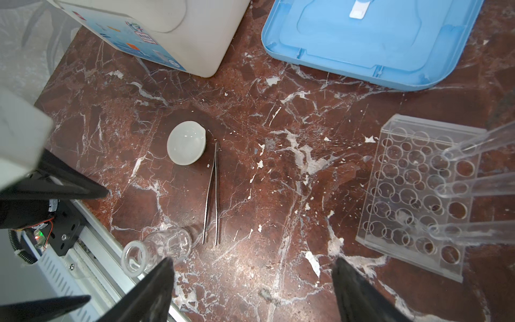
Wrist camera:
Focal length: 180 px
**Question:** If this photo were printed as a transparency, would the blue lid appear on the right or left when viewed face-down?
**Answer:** Left

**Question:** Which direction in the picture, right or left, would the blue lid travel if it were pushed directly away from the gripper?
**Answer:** Right

